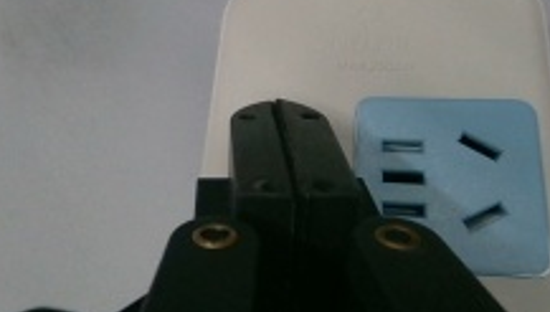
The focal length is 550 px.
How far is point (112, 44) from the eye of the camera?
0.529 ft

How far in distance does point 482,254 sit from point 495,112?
0.093ft

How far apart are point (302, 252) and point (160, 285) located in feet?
0.07

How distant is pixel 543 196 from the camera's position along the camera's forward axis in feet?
0.35

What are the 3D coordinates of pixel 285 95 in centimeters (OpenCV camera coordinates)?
(0.2, -1.3, 11.9)

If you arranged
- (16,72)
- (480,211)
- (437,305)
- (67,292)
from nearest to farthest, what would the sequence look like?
(437,305)
(480,211)
(67,292)
(16,72)

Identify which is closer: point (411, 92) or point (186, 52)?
point (411, 92)

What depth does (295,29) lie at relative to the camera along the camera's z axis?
4.89 inches

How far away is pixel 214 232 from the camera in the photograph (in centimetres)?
7.3

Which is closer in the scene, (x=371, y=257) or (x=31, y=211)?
(x=371, y=257)

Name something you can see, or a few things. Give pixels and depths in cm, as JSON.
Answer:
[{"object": "blue socket panel", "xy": [452, 183], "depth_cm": 10.9}]

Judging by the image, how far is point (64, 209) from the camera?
0.477 feet

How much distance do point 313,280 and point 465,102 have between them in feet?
0.18

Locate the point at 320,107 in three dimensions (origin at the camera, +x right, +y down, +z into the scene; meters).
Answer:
(0.009, -0.010, 0.117)

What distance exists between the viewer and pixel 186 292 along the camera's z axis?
0.202 ft

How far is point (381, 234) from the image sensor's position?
7.4cm

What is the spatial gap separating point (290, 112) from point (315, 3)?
0.03 metres

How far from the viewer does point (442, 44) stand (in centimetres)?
11.9
